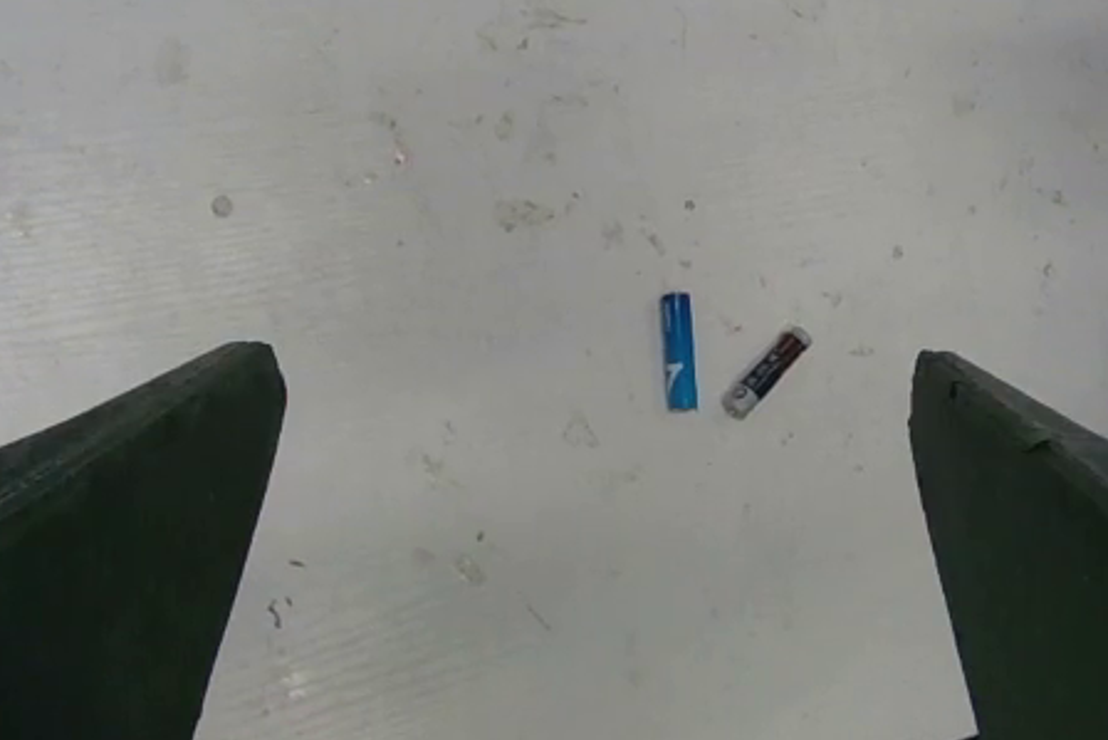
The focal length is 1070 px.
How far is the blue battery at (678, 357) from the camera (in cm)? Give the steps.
Physical size ≈ 4.2 cm
Edge pixels: (675, 292), (681, 409)
Size in the image = √((681 − 675)² + (409 − 292)²) = 117 px
Depth = focal length × physical size ÷ size in the image = 1070 × 4.2 ÷ 117 = 38.4 cm
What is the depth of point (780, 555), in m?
0.40
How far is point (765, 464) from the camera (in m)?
0.40
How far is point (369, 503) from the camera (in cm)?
35.1
